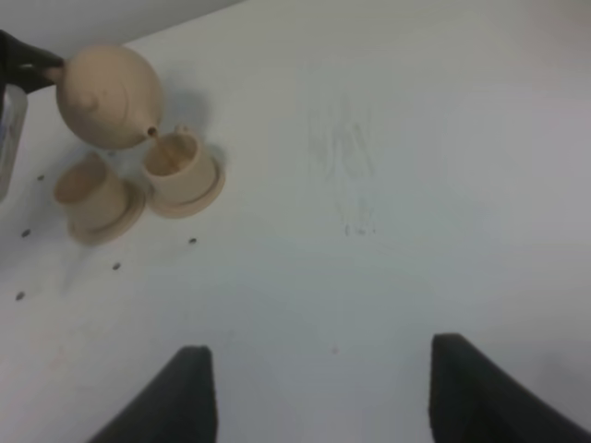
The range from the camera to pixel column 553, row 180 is 48.1 centimeters.
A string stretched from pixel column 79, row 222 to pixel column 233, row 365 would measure 20.9 centimeters.
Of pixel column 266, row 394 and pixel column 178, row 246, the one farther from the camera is pixel column 178, row 246.
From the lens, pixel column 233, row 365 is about 43.9 centimeters away.
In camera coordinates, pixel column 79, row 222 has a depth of 52.8 centimeters.
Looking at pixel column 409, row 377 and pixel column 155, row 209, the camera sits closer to pixel column 409, row 377.
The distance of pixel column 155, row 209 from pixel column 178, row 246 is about 5.9 centimeters.
